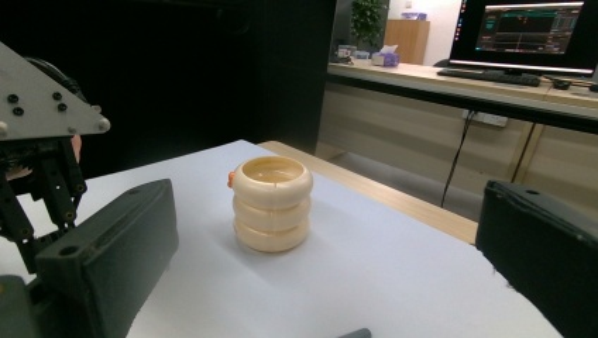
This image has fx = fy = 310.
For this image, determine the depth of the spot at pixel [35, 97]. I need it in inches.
6.9
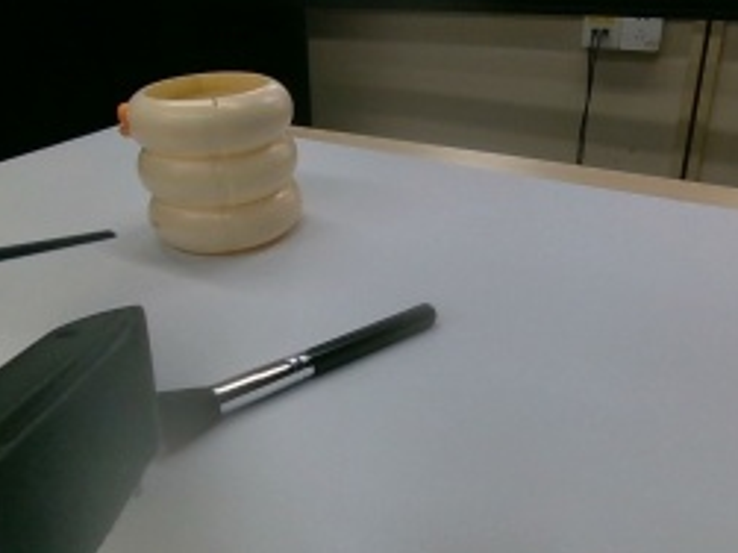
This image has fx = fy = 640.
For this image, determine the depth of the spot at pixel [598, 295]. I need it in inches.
13.4
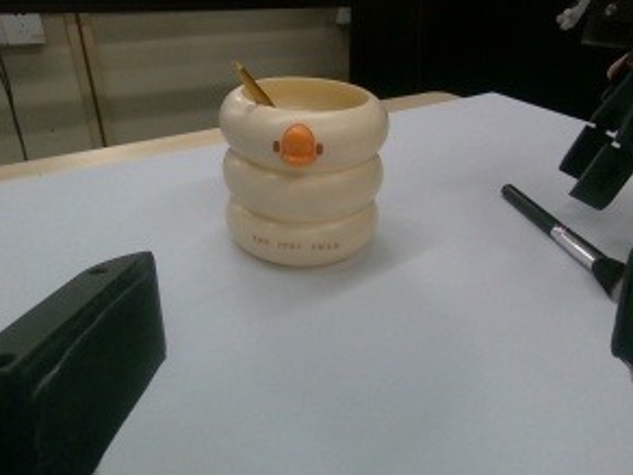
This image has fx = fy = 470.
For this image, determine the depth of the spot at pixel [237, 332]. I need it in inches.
9.8
